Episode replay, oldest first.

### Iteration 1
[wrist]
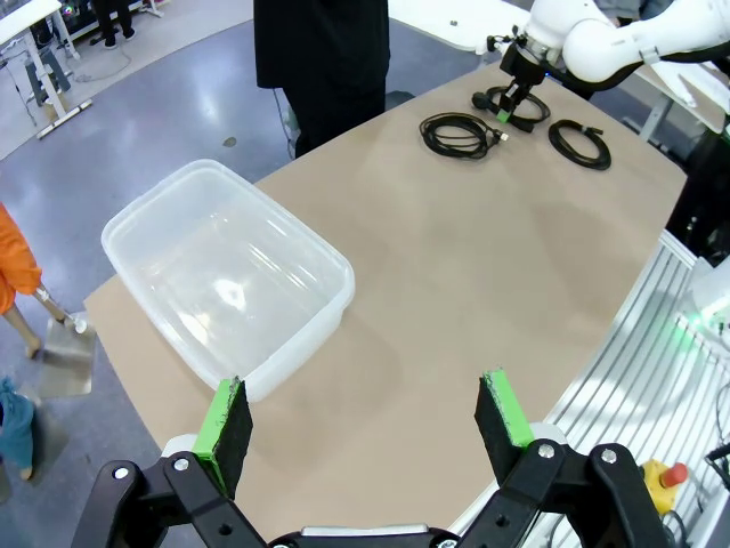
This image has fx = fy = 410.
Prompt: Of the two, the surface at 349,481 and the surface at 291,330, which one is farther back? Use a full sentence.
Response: For the surface at 349,481 versus the surface at 291,330, the deeper object is the surface at 291,330.

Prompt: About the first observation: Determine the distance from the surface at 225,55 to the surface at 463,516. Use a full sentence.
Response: The Euclidean distance from the surface at 225,55 to the surface at 463,516 measures 325.7 cm.

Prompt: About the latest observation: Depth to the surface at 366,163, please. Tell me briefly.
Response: The scene depth at the surface at 366,163 is 73.5 cm.


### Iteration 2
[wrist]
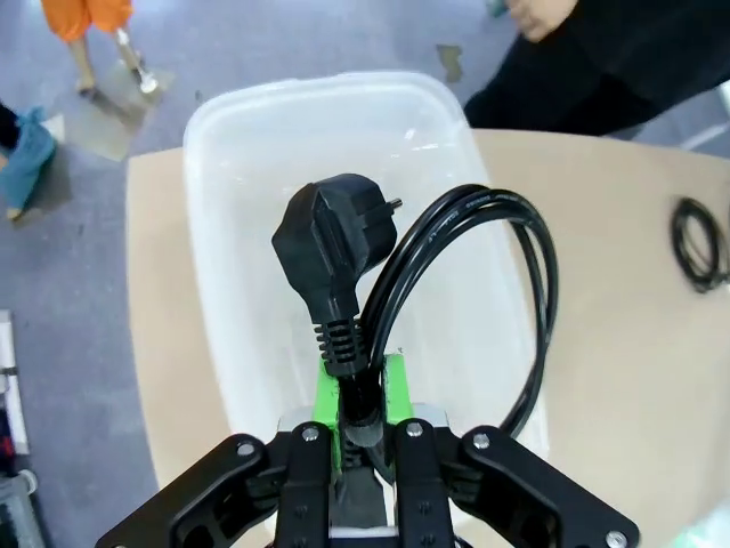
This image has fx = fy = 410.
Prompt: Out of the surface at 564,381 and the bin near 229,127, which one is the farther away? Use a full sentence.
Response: Of the pair the surface at 564,381 and the bin near 229,127, the one farther out is the surface at 564,381.

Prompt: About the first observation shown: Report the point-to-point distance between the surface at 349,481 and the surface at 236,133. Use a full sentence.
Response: Between the surface at 349,481 and the surface at 236,133, the distance is 214.2 cm.

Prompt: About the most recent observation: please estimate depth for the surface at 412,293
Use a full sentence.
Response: The camera's distance to the surface at 412,293 comes out to 38.3 cm.

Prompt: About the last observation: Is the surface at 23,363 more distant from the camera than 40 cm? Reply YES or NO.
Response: YES

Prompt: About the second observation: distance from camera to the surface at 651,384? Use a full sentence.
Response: As far as I can tell, the surface at 651,384 is 43.1 cm from the camera.

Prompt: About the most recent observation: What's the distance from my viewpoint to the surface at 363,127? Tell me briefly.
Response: The surface at 363,127 is at a depth of 35.2 cm.

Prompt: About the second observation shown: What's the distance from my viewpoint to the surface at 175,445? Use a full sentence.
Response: The picture puts the surface at 175,445 at a depth of 33.1 cm.

